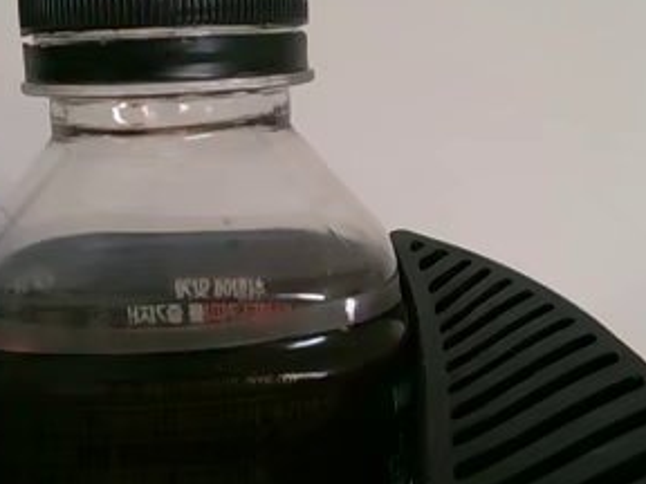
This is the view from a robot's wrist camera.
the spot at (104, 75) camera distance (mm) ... 98
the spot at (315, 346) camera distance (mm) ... 93
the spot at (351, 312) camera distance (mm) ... 97
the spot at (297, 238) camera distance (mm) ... 99
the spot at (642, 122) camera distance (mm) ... 677
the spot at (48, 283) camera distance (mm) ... 93
